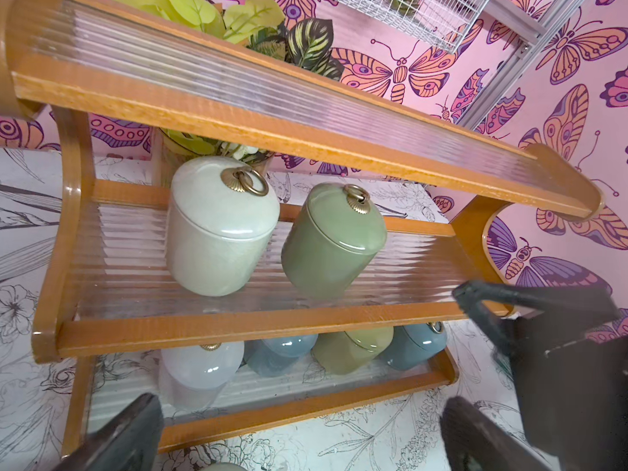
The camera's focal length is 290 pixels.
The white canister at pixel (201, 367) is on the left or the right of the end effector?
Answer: Left, that's it.
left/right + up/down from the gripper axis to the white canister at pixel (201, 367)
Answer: The gripper should go 8.9 cm left and 11.3 cm down.
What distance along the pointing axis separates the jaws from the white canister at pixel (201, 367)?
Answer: 11.9 cm.
